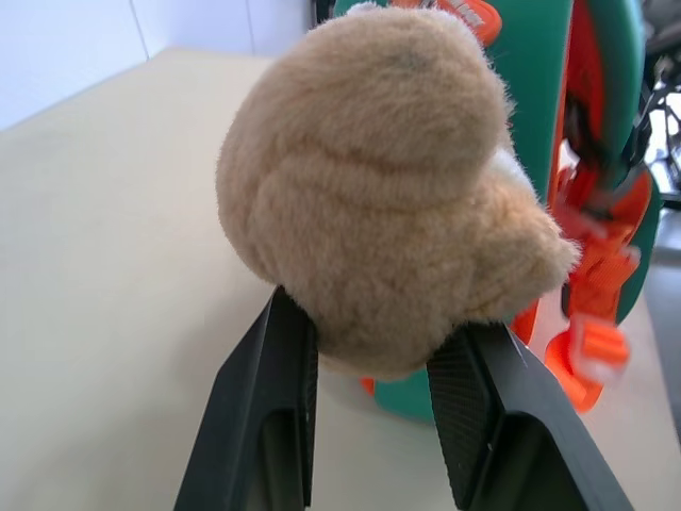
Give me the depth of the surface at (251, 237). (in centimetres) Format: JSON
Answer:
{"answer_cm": 7.6}
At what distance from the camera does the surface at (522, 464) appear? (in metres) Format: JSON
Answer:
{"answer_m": 0.061}
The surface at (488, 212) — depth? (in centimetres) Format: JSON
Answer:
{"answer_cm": 6.6}
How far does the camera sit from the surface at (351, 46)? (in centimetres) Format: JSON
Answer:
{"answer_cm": 6.3}
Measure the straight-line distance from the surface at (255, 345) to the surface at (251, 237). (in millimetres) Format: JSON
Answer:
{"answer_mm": 20}
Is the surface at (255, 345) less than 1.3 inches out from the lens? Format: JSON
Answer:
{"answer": false}
